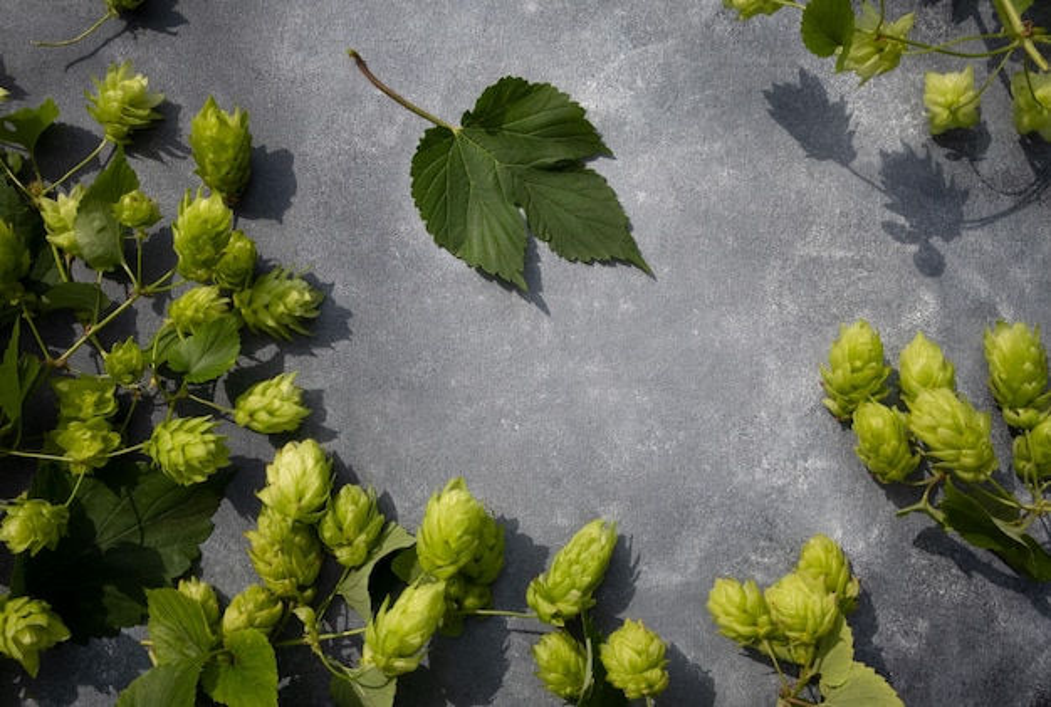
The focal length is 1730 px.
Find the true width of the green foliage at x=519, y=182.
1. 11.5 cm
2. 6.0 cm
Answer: 2. 6.0 cm
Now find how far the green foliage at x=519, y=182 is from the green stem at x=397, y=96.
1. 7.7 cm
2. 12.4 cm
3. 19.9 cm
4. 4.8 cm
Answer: 4. 4.8 cm
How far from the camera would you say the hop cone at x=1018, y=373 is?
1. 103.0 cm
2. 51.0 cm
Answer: 2. 51.0 cm
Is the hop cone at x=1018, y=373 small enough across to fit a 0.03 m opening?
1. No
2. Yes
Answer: 2. Yes
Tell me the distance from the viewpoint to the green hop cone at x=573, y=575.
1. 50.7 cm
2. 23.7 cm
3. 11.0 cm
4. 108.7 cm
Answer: 1. 50.7 cm
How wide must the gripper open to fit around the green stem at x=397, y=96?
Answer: 0.2 cm
